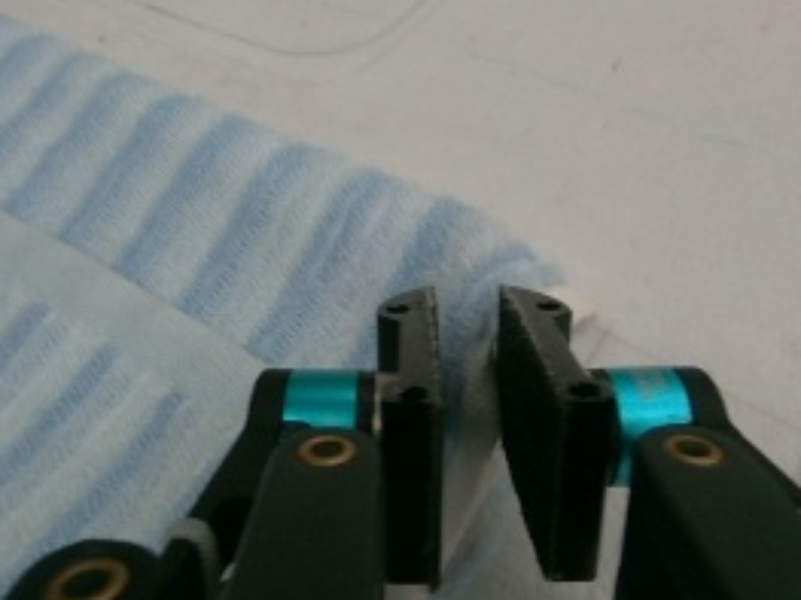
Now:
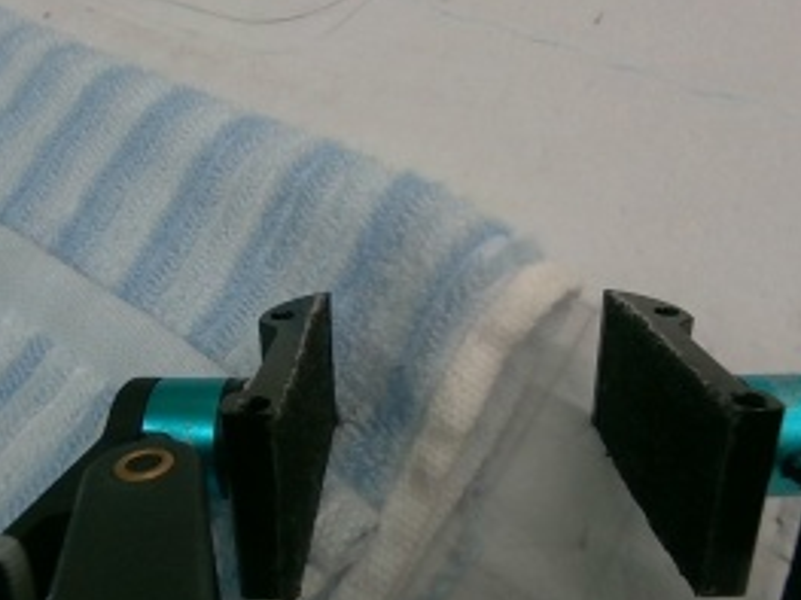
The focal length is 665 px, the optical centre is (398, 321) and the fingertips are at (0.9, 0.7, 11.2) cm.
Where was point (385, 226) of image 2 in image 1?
[429, 243]
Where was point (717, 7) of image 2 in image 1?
[725, 60]
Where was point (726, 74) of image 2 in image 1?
[731, 122]
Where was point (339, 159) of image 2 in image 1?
[385, 185]
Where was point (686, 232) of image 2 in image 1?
[691, 265]
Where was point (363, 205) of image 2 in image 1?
[409, 225]
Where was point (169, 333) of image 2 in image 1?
[228, 342]
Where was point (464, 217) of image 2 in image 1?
[496, 238]
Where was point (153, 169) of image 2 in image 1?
[210, 193]
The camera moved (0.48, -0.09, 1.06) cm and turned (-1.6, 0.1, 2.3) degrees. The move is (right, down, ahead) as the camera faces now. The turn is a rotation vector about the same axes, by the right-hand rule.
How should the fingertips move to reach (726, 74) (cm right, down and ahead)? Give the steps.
In image 1: (731, 122)
Lens distortion: small
With the camera's turn undone = (731, 122) rotated by (1.6, -0.1, -2.3) degrees = (724, 88)
Parallax in y = 88 − 74 = 14 px
Pixels from centre = 88 − 321 = -233 px
Depth = (focal length × move down − pixels from centre × move ahead) / parallax = (665 × (-0.09) − (-233) × 1.06) / 14 = (-59.85 − (-246.98)) / 14 = 187.13 / 14 = 13.4 cm
Right of the camera = (x − centre x) × depth / focal length = (726 − 398) × 13.4 / 665 = 6.6 cm
Down from the camera = (y − centre y) × depth / focal length = (74 − 321) × 13.4 / 665 = -5.0 cm
Offset = (right, down, depth) − fingertips = (6.6, -5.0, 13.4) − (0.9, 0.7, 11.2) = (5.7, -5.7, 2.2) cm
Between the fingers? no
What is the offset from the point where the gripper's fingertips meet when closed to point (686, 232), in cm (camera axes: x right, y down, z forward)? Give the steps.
In image 1: (691, 265)
Lens distortion: small
With the camera's turn undone = (691, 265) rotated by (1.6, -0.1, -2.3) degrees = (688, 235)
Parallax in y = 235 − 232 = 3 px, too small to triangulate
Depth by eye ≈ 12.3 cm
Right of the camera = (x − centre x) × depth / focal length = (686 − 398) × 12.3 / 665 = 5.3 cm
Down from the camera = (y − centre y) × depth / focal length = (232 − 321) × 12.3 / 665 = -1.6 cm
Offset = (right, down, depth) − fingertips = (5.3, -1.6, 12.3) − (0.9, 0.7, 11.2) = (4.4, -2.3, 1.1) cm
Between the fingers? no
